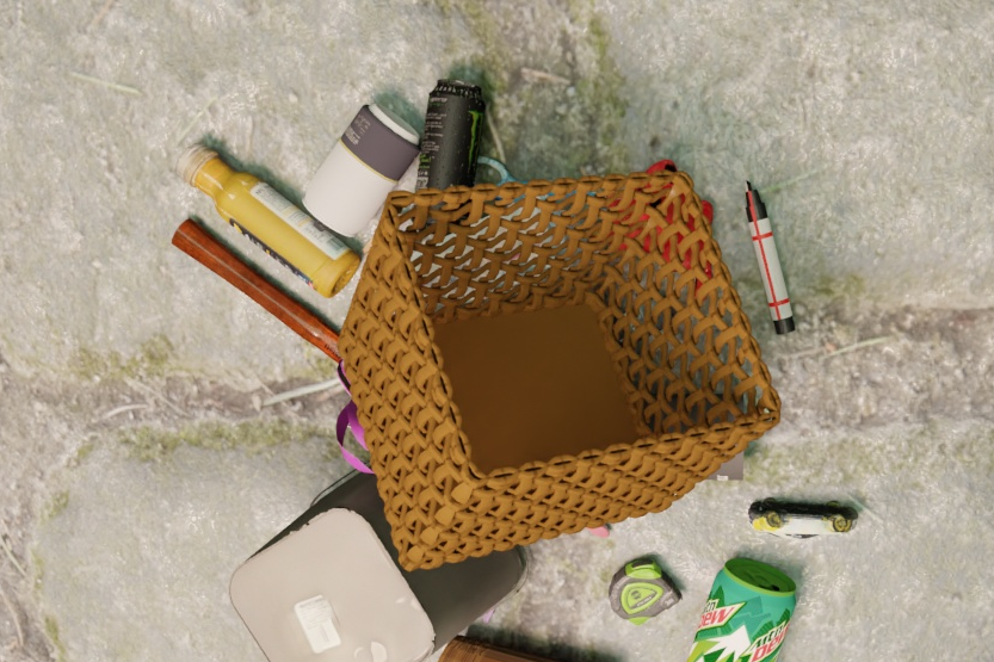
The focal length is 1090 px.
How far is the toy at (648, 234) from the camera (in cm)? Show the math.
Edges: (595, 194), (697, 299)
Real size ≈ 13.7 cm
Size in pixels = √((697 - 595)² + (299 - 194)²) = 146 px
Depth = focal length · real size / size in pixels = 1090 · 13.7 / 146 = 102.3 cm
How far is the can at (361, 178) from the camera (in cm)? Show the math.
Edges: (398, 118), (324, 225)
Real size ≈ 12.2 cm
Size in pixels = √((398 - 324)² + (225 - 118)²) = 130 px
Depth = focal length · real size / size in pixels = 1090 · 12.2 / 130 = 102.3 cm
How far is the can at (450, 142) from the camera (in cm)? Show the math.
Edges: (460, 80), (442, 189)
Real size ≈ 10.2 cm
Size in pixels = √((460 - 442)² + (189 - 80)²) = 110 px
Depth = focal length · real size / size in pixels = 1090 · 10.2 / 110 = 101.1 cm
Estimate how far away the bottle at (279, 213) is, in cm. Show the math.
Edges: (183, 154), (349, 281)
Real size ≈ 20.0 cm
Size in pixels = √((349 - 183)² + (281 - 154)²) = 209 px
Depth = focal length · real size / size in pixels = 1090 · 20.0 / 209 = 104.3 cm
